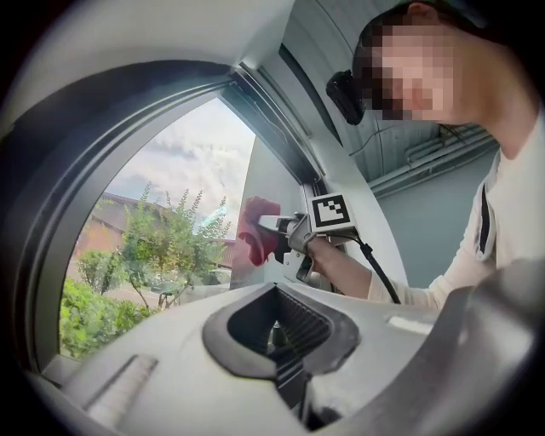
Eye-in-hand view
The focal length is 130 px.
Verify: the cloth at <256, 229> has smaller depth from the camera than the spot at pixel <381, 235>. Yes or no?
yes
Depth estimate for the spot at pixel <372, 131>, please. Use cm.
125 centimetres
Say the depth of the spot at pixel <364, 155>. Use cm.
157 centimetres
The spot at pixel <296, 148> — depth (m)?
0.59 metres
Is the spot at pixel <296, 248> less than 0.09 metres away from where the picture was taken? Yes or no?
no
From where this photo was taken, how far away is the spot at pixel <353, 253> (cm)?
50 centimetres
